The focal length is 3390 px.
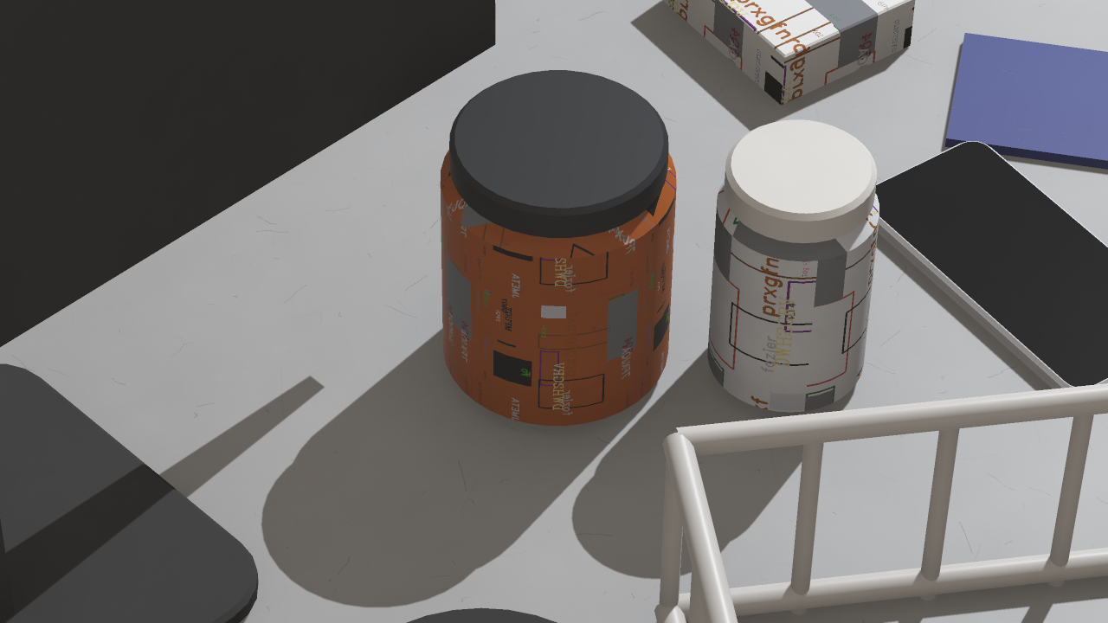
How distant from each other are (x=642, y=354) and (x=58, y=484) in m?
0.226

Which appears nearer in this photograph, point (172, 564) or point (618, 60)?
point (172, 564)

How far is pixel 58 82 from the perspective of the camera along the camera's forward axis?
113.5 centimetres

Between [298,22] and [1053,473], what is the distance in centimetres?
33.8

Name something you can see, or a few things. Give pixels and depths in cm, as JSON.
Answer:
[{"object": "jar", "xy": [793, 266], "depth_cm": 125.6}]

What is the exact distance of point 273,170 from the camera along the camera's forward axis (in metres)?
1.246

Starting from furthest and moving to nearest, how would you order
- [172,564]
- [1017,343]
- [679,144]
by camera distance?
[679,144] → [1017,343] → [172,564]

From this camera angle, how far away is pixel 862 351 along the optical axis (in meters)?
1.314

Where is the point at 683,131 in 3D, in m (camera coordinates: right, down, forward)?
(0.055, -0.076, 1.436)

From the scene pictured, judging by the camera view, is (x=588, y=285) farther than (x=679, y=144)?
No

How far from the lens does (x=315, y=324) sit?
1350 millimetres

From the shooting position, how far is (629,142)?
125.8cm

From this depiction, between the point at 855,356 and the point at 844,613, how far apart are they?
0.370 feet

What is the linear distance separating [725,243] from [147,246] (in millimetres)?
217

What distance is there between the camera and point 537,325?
1266 mm

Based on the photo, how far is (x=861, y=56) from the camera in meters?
1.461

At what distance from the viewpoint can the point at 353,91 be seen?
49.47 inches

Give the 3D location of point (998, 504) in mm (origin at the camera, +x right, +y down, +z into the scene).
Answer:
(168, 73, 1284)
